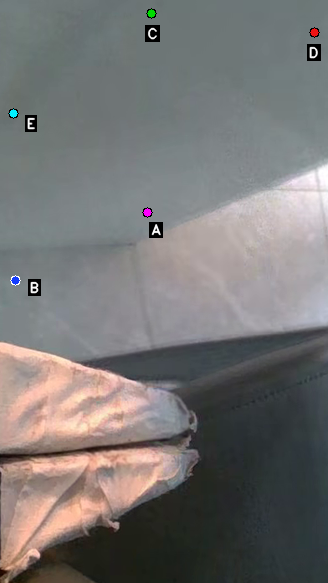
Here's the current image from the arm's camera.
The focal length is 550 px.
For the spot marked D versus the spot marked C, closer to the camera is the spot marked C.
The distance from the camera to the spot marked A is 0.767 m.
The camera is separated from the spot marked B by 0.806 m.
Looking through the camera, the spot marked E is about 0.388 m away.
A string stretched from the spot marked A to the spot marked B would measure 0.218 m.
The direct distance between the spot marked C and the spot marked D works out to 0.120 m.
